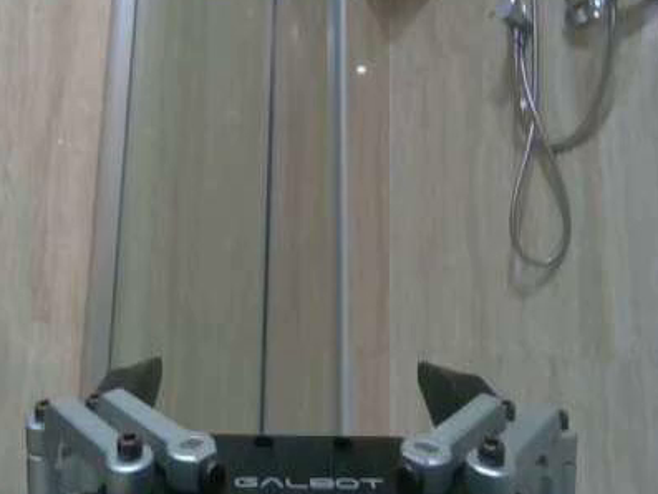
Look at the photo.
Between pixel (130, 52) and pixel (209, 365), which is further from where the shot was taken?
pixel (130, 52)
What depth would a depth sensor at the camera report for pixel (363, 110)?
1529 mm
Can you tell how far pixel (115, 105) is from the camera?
923 mm
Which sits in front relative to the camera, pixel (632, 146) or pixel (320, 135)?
pixel (320, 135)
